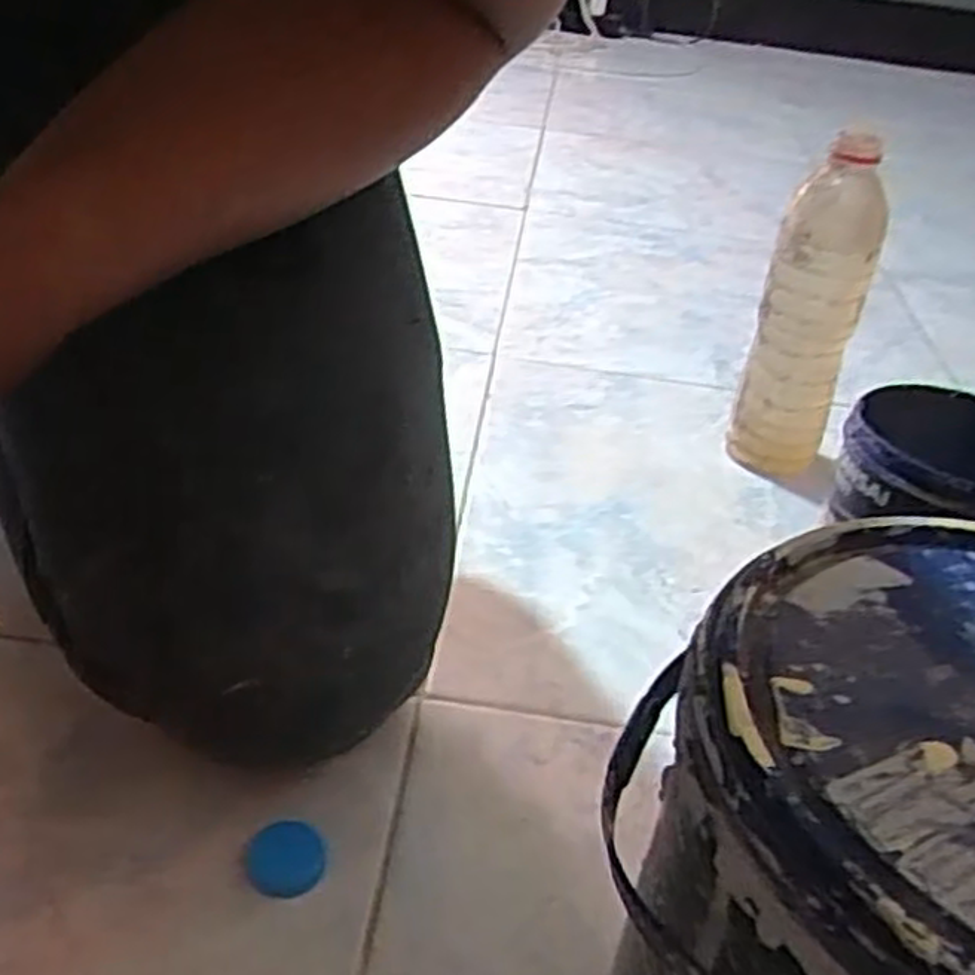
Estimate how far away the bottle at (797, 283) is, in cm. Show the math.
Edges: (866, 131), (756, 472)
Real span ~ 23.4 cm
Apparent span = sqrt((866 - 756)**2 + (472 - 131)**2) = 358 px
Focal length ~ 1030 px
Depth = focal length * real span / apparent span = 1030 * 23.4 / 358 = 67.3 cm
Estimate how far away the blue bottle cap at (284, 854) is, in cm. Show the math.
Edges: (241, 859), (327, 859)
Real span ~ 3.4 cm
Apparent span = 327 - 241 = 86 px
Depth = focal length * real span / apparent span = 1030 * 3.4 / 86 = 40.7 cm
